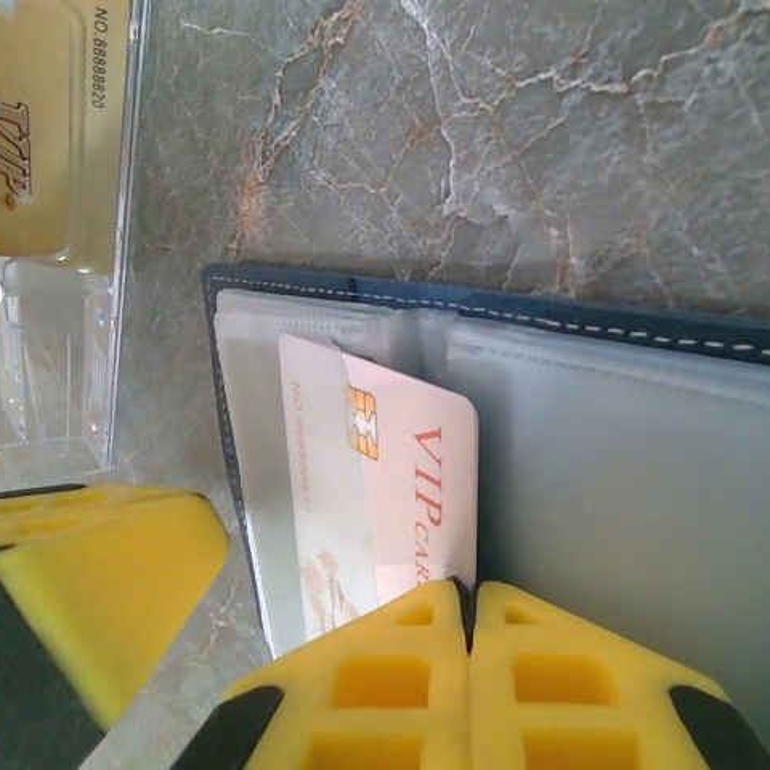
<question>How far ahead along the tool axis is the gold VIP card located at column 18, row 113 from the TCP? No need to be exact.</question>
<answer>Roughly 11 cm.</answer>
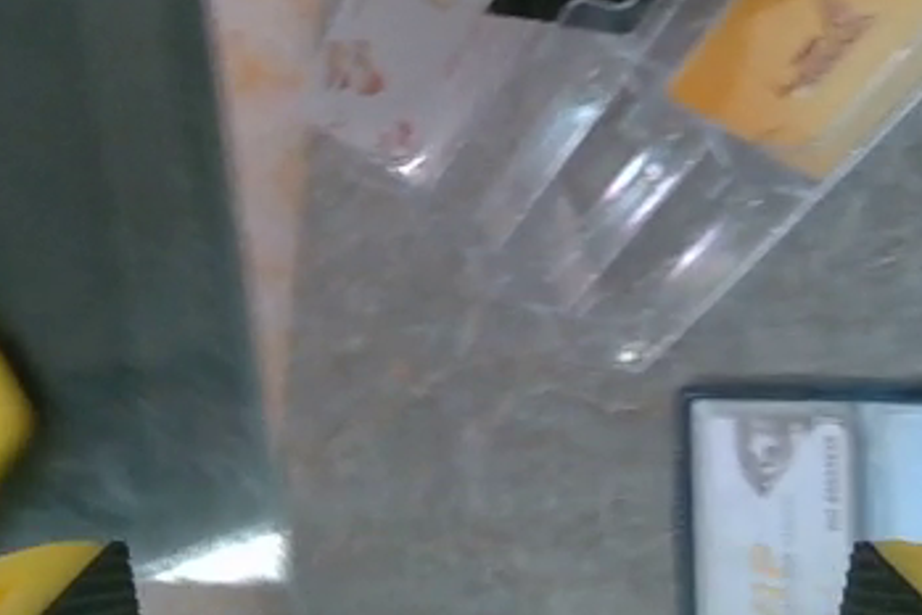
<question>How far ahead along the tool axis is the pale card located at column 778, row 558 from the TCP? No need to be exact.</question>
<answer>Roughly 15 cm.</answer>
